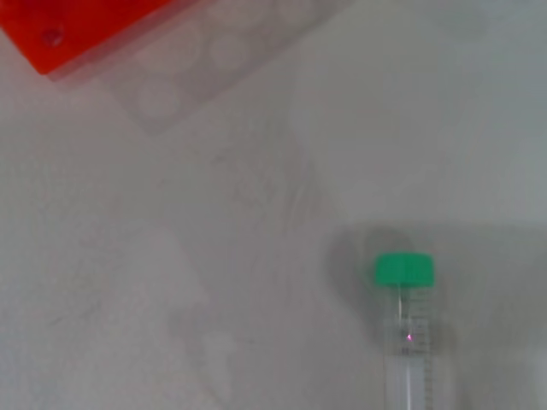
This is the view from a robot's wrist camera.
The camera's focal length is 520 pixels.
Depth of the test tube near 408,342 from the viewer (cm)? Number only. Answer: 23.3
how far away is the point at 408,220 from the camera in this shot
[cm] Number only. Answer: 25.0
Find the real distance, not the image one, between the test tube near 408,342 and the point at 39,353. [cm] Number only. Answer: 15.4
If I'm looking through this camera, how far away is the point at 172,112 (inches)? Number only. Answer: 9.5
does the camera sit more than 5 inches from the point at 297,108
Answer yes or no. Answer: yes
